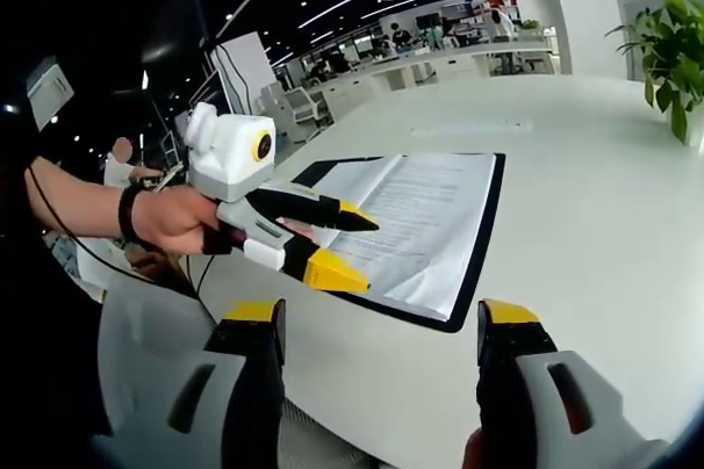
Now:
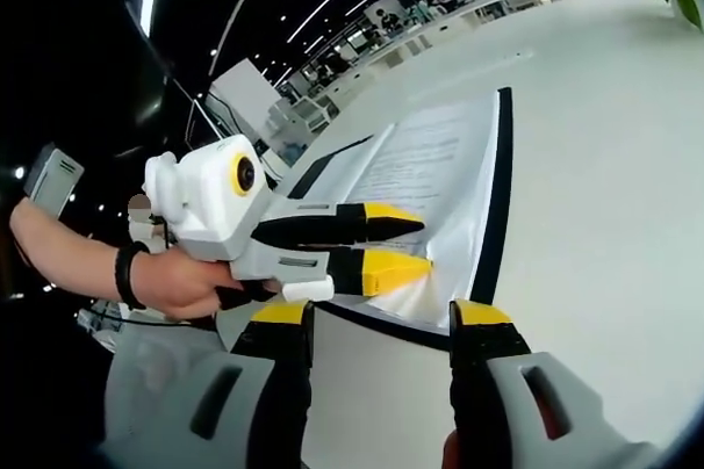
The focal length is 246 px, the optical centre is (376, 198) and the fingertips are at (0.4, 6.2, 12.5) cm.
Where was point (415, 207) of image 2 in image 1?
[417, 230]
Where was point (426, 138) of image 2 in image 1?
[431, 178]
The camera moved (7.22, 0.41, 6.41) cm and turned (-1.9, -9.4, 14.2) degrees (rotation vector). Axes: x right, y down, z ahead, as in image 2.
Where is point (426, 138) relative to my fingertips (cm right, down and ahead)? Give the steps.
In image 1: (431, 178)
Lens distortion: small
With the camera's turn undone = (431, 178) rotated by (1.9, 9.4, -14.2) degrees = (467, 150)
Disparity in x = 467 - 426 = 41 px
Pixels from centre = 467 - 376 = 91 px
Depth = (focal length · move right - pixels from centre · move ahead) / disparity = (246 · 7.22 - 91 · 6.41) / 41 = (1776.12 - 583.31) / 41 = 1192.81 / 41 = 29.1 cm
Right of the camera ≈ 6.2 cm
Down from the camera ≈ -7.3 cm
Offset = (right, down, depth) - fingertips = (6.2, -7.3, 29.1) - (0.4, 6.2, 12.5) = (5.8, -13.5, 16.6) cm
Would closing now pinch that exact spot? no
